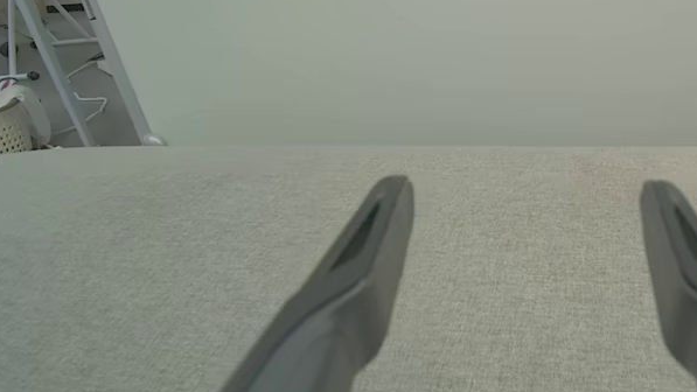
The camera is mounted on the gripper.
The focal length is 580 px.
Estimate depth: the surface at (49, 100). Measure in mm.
approximately 1709 mm
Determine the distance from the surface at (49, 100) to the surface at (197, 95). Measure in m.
approximately 1.065 m
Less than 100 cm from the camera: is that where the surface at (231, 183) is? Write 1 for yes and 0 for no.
1
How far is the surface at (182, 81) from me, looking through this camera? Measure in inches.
approximately 32.1 in
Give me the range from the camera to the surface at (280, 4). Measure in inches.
approximately 26.7 in
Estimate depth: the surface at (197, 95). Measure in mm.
approximately 815 mm
